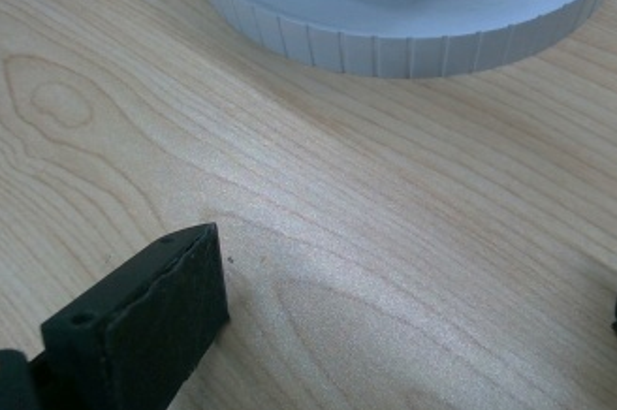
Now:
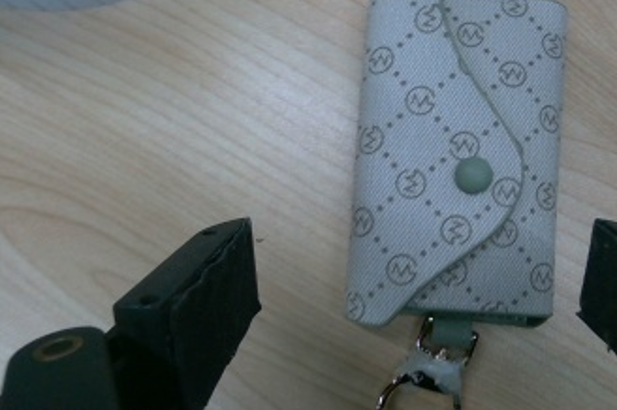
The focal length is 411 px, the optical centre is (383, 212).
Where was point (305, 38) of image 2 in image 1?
out of view
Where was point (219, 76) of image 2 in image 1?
[574, 155]
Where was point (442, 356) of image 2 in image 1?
out of view
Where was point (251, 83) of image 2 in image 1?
[615, 167]
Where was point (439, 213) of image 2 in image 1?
out of view
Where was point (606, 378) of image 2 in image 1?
out of view
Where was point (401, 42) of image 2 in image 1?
out of view
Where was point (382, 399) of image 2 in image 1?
out of view
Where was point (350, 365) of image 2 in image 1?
out of view
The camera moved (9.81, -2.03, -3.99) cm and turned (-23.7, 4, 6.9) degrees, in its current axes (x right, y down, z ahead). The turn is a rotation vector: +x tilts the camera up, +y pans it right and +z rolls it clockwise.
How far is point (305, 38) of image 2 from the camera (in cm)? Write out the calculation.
Same point in image 1: out of view, so can't triangulate
Depth ≈ 14.3 cm
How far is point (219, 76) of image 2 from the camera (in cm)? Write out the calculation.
Same point in image 1: (574, 155)
Lens distortion: small
Corrected for the turn = (574, 155) rotated by (23.7, -4, -6.9) degrees = (549, -61)
Parallax in x = 549 - 219 = 330 px
Pixels from centre = 549 - 383 = 166 px
Depth = (focal length * move right - pixels from centre * move ahead) / parallax = (411 * 9.81 - 166 * (-3.99)) / 330 = (4031.91 - (-662.34)) / 330 = 4694.25 / 330 = 14.2 cm
